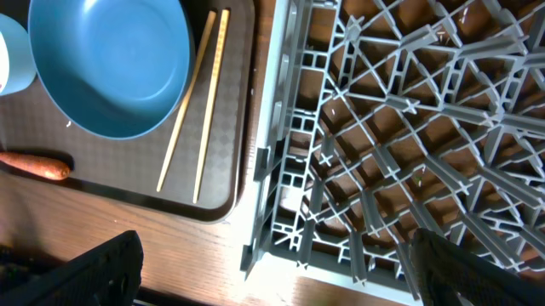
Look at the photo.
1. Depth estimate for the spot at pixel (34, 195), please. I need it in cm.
44.4 centimetres
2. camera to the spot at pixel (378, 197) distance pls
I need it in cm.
31.7 centimetres
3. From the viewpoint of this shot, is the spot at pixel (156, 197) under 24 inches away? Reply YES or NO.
YES
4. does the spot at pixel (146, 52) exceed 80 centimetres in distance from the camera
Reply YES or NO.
NO
